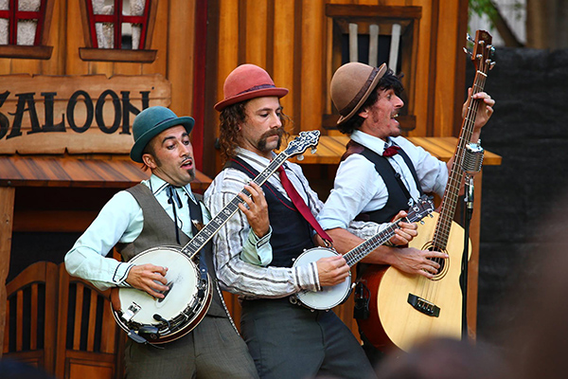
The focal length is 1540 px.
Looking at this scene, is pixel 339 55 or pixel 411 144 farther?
pixel 339 55

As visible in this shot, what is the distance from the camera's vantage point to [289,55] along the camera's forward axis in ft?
34.0

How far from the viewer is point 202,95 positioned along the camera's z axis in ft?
32.9

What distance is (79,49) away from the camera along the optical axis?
9656mm

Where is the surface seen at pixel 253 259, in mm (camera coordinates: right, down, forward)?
(-141, 318, 7035)

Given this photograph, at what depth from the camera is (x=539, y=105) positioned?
12.6 meters

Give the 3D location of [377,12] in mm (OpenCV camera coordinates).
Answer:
(632, -1196, 10437)

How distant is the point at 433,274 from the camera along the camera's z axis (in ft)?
25.4

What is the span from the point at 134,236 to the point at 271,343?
0.80 meters

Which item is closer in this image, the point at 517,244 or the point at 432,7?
the point at 432,7

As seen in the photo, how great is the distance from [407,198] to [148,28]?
264 cm

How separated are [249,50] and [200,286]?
384 centimetres

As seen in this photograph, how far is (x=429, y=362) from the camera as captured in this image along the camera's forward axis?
2.26 metres

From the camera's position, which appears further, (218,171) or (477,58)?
(218,171)

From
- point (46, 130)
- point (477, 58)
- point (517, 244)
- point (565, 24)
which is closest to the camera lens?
point (477, 58)

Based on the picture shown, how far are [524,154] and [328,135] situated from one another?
2807mm

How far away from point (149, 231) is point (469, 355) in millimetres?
4793

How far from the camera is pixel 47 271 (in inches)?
372

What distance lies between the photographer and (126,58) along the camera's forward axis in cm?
975

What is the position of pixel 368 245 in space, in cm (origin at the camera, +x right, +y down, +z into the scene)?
(41, 27, 743)

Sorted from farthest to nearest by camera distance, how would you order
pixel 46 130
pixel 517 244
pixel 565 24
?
pixel 565 24, pixel 517 244, pixel 46 130

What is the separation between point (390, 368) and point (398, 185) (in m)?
5.60

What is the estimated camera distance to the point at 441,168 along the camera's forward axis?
28.0 ft
